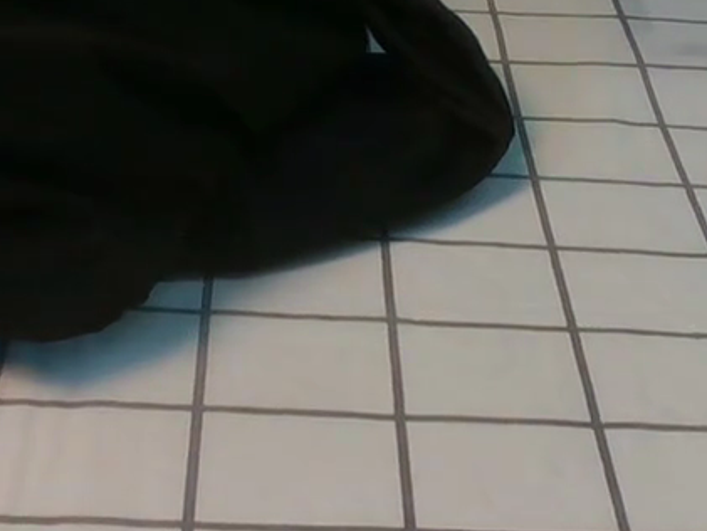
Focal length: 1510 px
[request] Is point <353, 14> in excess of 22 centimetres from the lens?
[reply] yes
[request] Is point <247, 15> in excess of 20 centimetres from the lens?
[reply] yes
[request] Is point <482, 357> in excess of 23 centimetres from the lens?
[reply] yes
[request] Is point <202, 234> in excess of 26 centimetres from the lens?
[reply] yes
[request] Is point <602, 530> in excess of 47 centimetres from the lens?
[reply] no
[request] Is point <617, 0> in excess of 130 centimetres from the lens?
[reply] no
